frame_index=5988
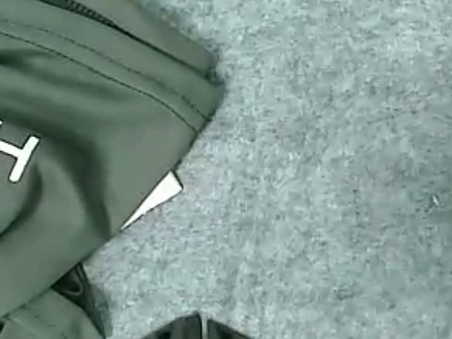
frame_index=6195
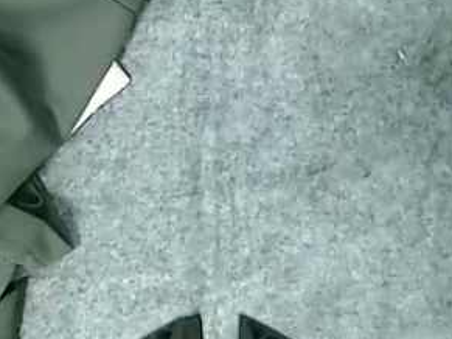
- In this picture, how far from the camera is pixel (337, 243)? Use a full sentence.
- Along the camera's viewing axis, pixel (337, 243) is 245 mm out.
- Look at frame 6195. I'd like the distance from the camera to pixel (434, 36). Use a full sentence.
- The distance between the lens and pixel (434, 36) is 240 mm.
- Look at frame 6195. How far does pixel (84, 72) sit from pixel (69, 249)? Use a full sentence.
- The real-world distance between pixel (69, 249) and pixel (84, 72) is approximately 64 mm.
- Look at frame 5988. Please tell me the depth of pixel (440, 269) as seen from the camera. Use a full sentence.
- Pixel (440, 269) is at a depth of 254 mm.
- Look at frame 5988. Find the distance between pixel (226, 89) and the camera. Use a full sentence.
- From where the picture was taken, pixel (226, 89) is about 278 mm away.
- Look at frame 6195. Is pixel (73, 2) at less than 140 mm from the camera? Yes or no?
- no
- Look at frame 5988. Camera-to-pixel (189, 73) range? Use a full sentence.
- The camera depth at pixel (189, 73) is 265 mm.
